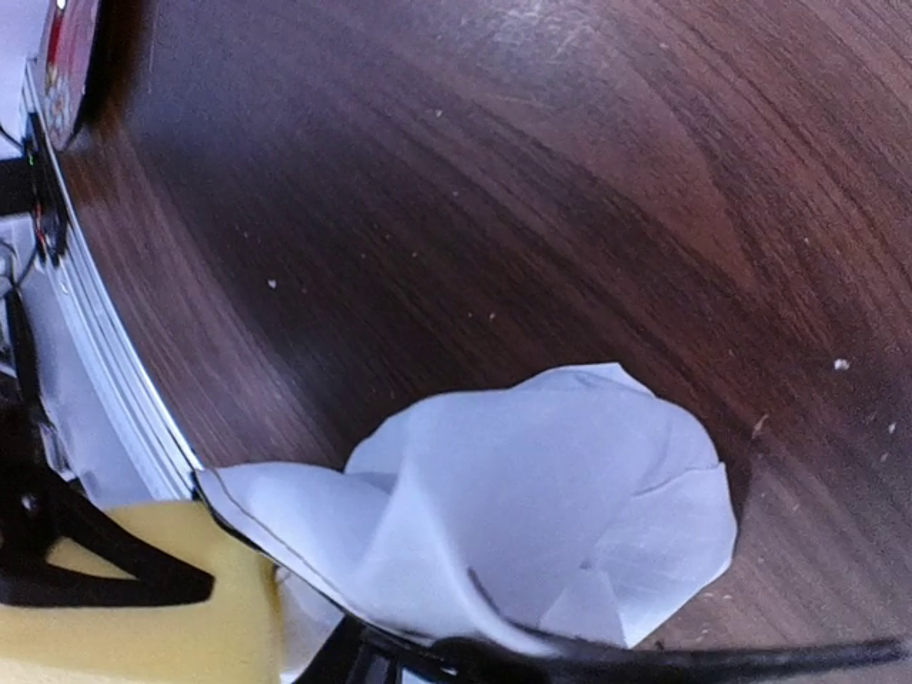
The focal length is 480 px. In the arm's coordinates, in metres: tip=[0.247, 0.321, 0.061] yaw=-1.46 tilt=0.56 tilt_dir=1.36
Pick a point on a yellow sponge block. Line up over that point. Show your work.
Yellow sponge block: at (223, 640)
Going straight down, the gripper lands at: (557, 492)
Gap right in the picture ≈ -0.047 m
Gap up in the picture ≈ -0.014 m
Picture right, in the arm's axes = (cos(yaw), sin(yaw)) = (cos(-1.46), sin(-1.46)) = (0.111, -0.994)
Picture up, in the arm's axes = (-sin(yaw), cos(yaw)) = (0.994, 0.111)
Move = gap right × picture right + gap up × picture up = -0.047 × (0.111, -0.994) + (-0.014) × (0.994, 0.111) = (-0.019, 0.045) m
Goal = tip + move = (0.247, 0.321) + (-0.019, 0.045) = (0.228, 0.366) m
Length of the move = √((-0.019)² + 0.045²) = 0.049 m
Already lined up (within 0.02 m)? 0.049 ≥ 0.02, so no
